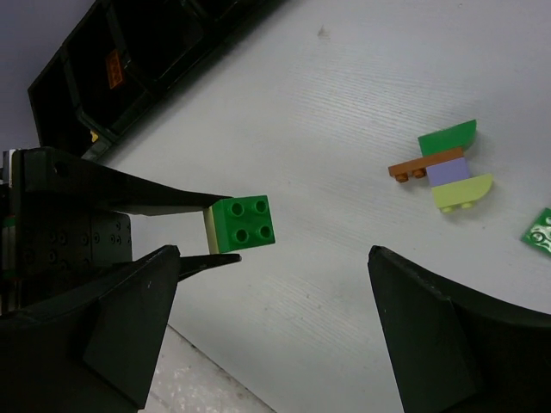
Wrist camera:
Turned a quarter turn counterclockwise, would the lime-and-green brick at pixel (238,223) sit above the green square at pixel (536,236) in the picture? no
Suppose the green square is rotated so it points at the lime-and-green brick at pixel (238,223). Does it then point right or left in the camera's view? left
